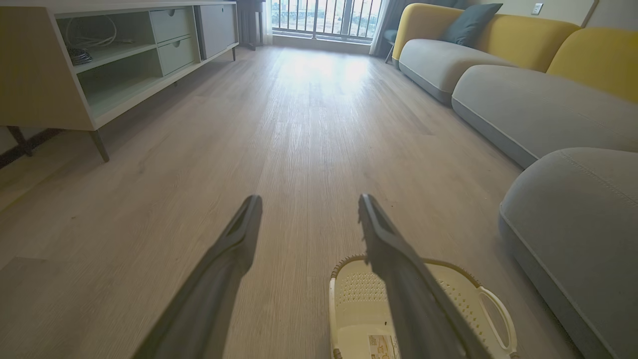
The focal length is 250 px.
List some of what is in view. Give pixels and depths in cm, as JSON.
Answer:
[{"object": "low pale cabinet", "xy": [45, 65], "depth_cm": 68.7}]

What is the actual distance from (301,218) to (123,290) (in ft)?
1.58

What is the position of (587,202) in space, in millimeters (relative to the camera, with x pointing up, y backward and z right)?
(-61, -479, 564)

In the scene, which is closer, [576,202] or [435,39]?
[576,202]

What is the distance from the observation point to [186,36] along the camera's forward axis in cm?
141.6

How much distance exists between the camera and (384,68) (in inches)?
110.22

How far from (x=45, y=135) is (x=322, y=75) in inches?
76.69

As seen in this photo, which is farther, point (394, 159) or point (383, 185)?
point (394, 159)

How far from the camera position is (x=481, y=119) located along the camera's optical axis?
137.9cm

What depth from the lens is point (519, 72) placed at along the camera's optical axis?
1348 mm

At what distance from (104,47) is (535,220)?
5.405 ft

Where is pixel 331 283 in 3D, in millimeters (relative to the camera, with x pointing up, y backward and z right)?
(-198, -436, 26)

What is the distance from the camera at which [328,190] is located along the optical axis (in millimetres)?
916

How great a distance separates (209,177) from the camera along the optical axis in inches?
36.11

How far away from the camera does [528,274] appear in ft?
2.03

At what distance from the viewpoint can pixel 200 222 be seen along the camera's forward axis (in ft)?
2.43

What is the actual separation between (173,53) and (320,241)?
1.29 meters

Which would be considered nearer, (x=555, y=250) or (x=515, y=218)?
(x=555, y=250)
